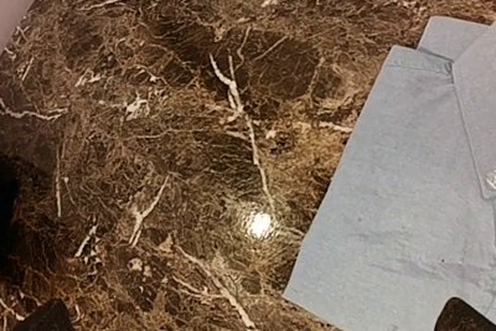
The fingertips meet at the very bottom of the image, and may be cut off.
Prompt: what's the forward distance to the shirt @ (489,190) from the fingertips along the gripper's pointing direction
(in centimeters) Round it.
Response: 12 cm

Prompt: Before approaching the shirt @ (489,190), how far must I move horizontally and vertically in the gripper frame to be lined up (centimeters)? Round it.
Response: 14 cm right; 5 cm down

